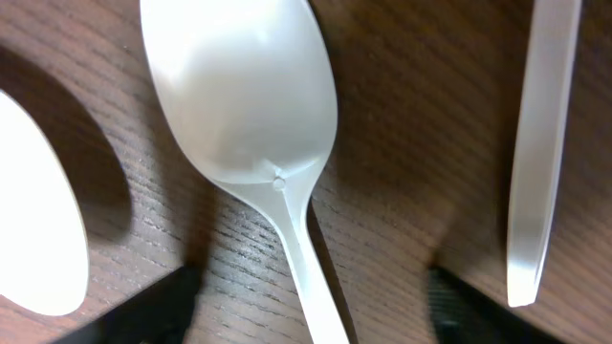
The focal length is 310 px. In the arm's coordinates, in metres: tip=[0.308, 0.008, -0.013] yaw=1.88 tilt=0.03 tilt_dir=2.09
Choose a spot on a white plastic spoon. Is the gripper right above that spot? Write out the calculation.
White plastic spoon: at (538, 151)
Going straight down, the gripper lands at: (305, 282)
Offset right in the image ≈ 0.058 m
Offset up in the image ≈ 0.043 m
Image right, in the arm's axes = (cos(yaw), sin(yaw)) = (cos(1.88), sin(1.88)) = (-0.304, 0.953)
Image up, in the arm's axes = (-sin(yaw), cos(yaw)) = (-0.953, -0.304)
Move = offset right × image right + offset up × image up = 0.058 × (-0.304, 0.953) + 0.043 × (-0.953, -0.304) = (-0.059, 0.042) m
New position = tip + move = (0.308, 0.008) + (-0.059, 0.042) = (0.249, 0.050) m
Length of the move = √((-0.059)² + 0.042²) = 0.072 m
Lined up (within 0.02 m)? 0.072 ≥ 0.02, so no
